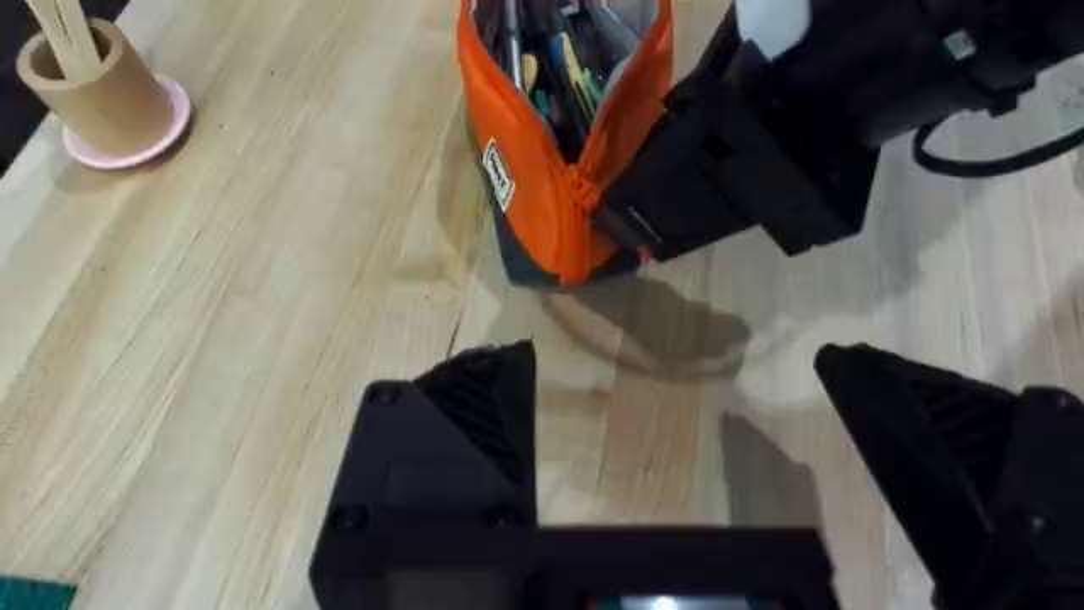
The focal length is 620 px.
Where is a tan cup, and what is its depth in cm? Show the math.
Pixel: (102, 85)
Edges: (63, 121), (134, 50)
Size in the image = √((134 - 63)² + (121 - 50)²) = 100 px
Real size ≈ 5.8 cm
Depth = focal length × real size / size in the image = 620 × 5.8 / 100 = 36.0 cm
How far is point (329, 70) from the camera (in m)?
0.43
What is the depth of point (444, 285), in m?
0.35
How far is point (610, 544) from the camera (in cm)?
10.6
